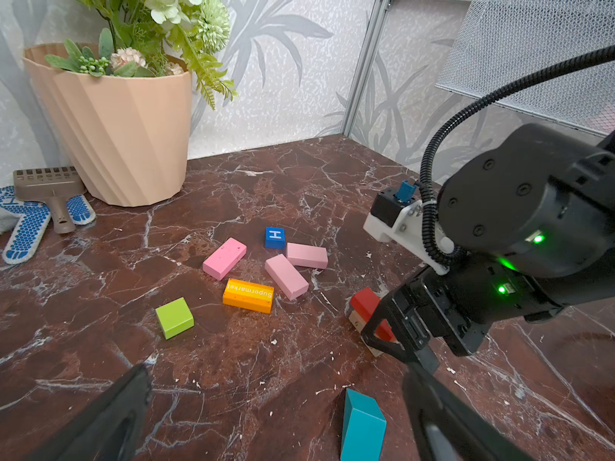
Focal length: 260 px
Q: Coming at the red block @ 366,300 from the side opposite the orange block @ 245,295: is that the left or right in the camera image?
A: Right.
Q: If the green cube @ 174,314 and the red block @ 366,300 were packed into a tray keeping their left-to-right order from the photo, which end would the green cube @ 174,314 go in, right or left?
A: Left.
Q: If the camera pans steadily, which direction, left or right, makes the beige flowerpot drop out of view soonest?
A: Right.
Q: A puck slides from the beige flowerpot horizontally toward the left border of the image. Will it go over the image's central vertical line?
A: No.
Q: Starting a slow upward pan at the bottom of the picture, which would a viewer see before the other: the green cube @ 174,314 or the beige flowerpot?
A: The green cube.
